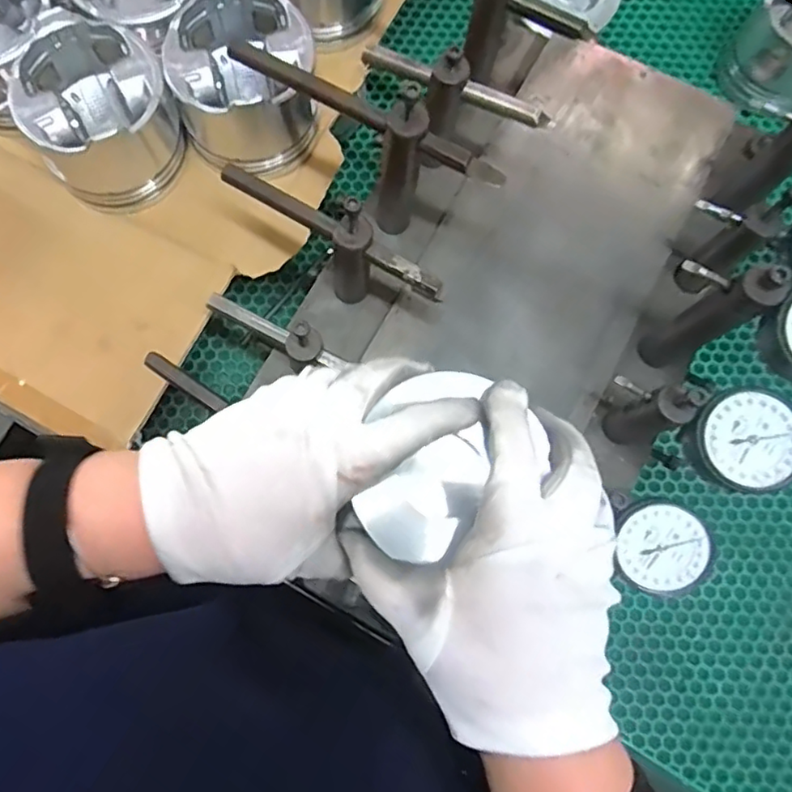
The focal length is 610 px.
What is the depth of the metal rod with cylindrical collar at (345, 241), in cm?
38.2
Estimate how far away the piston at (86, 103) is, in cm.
43.5
